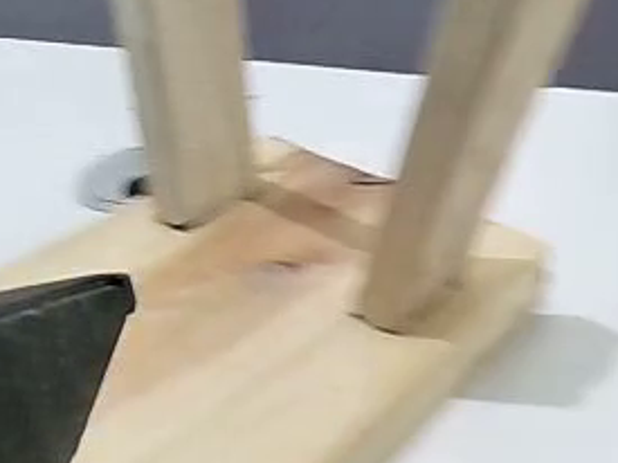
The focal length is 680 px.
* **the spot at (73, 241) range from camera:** 265 mm
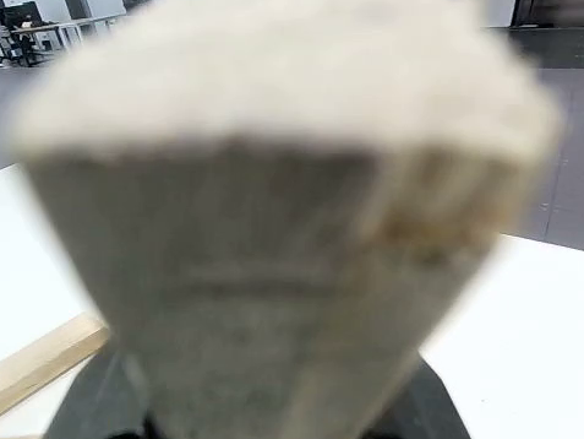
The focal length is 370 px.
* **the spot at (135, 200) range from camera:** 36 mm
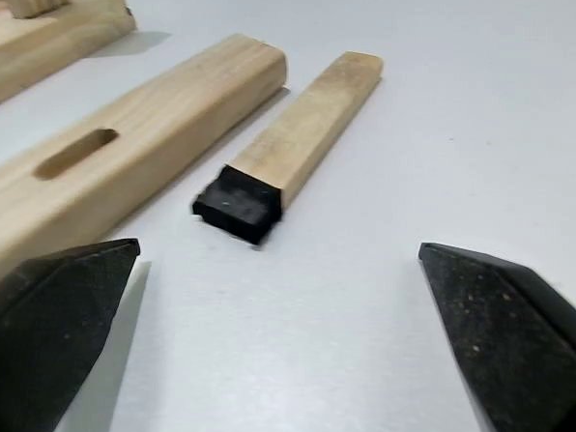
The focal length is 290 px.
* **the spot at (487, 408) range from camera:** 69 mm
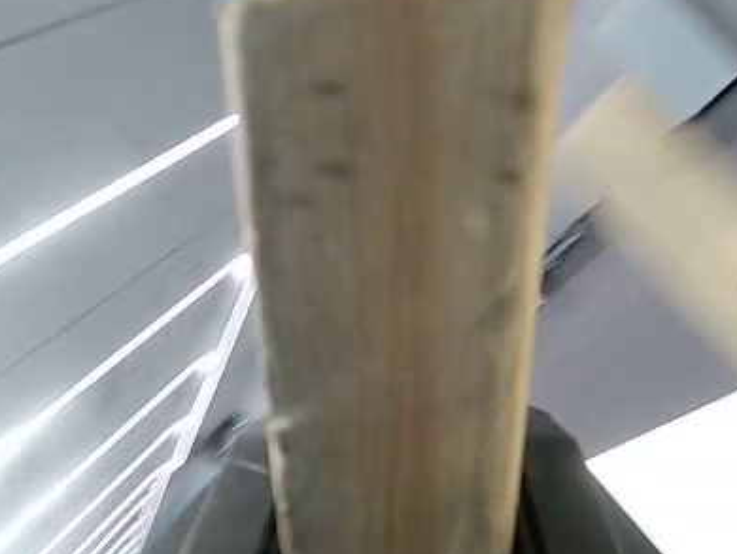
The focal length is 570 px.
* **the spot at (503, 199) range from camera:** 54 mm
